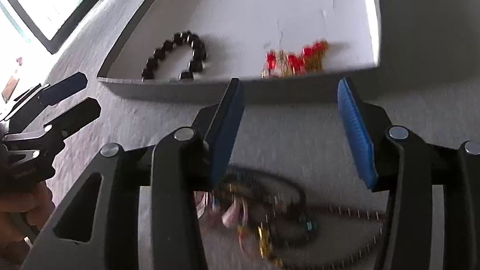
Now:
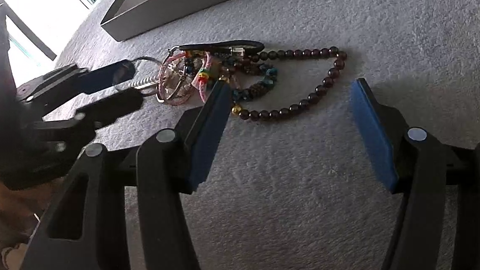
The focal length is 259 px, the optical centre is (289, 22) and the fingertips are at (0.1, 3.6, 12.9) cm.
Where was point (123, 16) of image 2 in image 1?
[124, 83]
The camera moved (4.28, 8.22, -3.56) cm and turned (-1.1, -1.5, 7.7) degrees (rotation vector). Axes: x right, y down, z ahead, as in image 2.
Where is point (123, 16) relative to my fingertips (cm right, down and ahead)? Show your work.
Same point in image 1: (124, 83)
Lens distortion: too large to triangulate
Depth by eye ≈ 25.0 cm
Right of the camera ≈ -18.8 cm
Down from the camera ≈ -0.6 cm
Offset = (right, down, depth) - fingertips = (-18.8, -0.6, 25.0) - (0.1, 3.6, 12.9) = (-18.9, -4.2, 12.1) cm
Between the fingers? no
